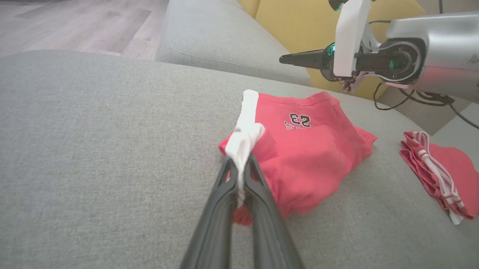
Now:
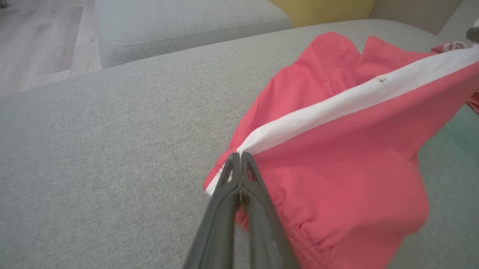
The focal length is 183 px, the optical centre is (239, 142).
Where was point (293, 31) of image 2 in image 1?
[307, 87]
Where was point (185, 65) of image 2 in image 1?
[221, 80]
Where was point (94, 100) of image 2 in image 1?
[153, 77]
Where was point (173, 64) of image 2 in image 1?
[213, 77]
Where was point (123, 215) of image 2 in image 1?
[153, 144]
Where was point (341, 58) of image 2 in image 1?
[328, 112]
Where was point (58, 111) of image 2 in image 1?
[127, 75]
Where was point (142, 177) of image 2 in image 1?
[171, 130]
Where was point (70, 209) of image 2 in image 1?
[120, 129]
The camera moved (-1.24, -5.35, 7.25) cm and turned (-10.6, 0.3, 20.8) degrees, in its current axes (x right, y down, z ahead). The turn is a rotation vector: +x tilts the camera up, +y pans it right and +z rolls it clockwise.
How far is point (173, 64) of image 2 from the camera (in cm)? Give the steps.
Match in image 1: (213, 77)
Lens distortion: small
Corrected for the turn = (213, 77) rotated by (10.6, -0.3, -20.8) degrees = (180, 52)
Disparity in y = 52 - 64 = -12 px
Pixels from centre = 52 - 142 = -90 px
Depth = (focal length × move down - pixels from centre × move ahead) / disparity = (183 × (-5.35) - (-90) × 7.25) / (-12) = (-979.05 - (-652.5)) / (-12) = -326.55 / (-12) = 27.2 cm
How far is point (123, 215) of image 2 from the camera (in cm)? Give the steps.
Match in image 1: (153, 144)
Lens distortion: small
Corrected for the turn = (153, 144) rotated by (10.6, -0.3, -20.8) degrees = (152, 141)
Disparity in y = 141 - 215 = -74 px
Pixels from centre = 141 - 142 = -1 px
Depth = (focal length × move down - pixels from centre × move ahead) / disparity = (183 × (-5.35) - (-1) × 7.25) / (-74) = (-979.05 - (-7.25)) / (-74) = -971.8 / (-74) = 13.1 cm
